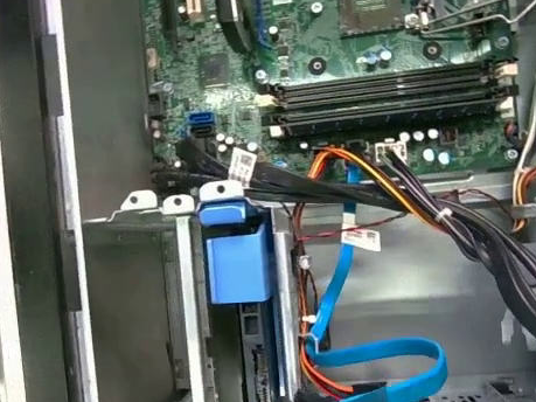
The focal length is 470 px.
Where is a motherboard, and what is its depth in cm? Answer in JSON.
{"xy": [282, 60], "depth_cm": 31.7}
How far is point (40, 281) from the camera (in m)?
0.177
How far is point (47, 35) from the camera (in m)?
0.179
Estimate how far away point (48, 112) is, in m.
0.179
